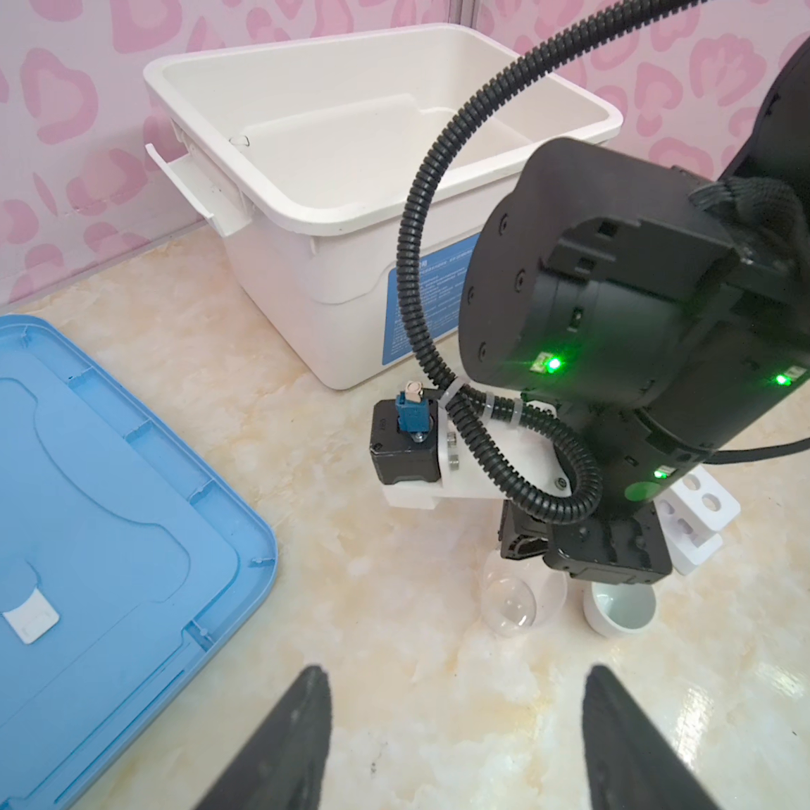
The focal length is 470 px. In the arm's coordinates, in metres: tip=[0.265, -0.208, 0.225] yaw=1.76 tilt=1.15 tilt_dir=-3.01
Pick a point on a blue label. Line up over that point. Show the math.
Blue label: at (444, 268)
Where the gripper would land: (399, 783)
Offset right in the image ≈ 0.012 m
Offset up in the image ≈ 0.304 m
Image right, in the arm's axes = (cos(yaw), sin(yaw)) = (cos(1.76), sin(1.76)) = (-0.188, 0.982)
Image up, in the arm's axes = (-sin(yaw), cos(yaw)) = (-0.982, -0.188)
Move = offset right × image right + offset up × image up = 0.012 × (-0.188, 0.982) + 0.304 × (-0.982, -0.188) = (-0.301, -0.045) m
Target = tip + move = (0.265, -0.208) + (-0.301, -0.045) = (-0.036, -0.253) m
Distance to move = √((-0.301)² + (-0.045)²) = 0.304 m
Lined up before the move (within 0.02 m)? 0.304 ≥ 0.02, so no
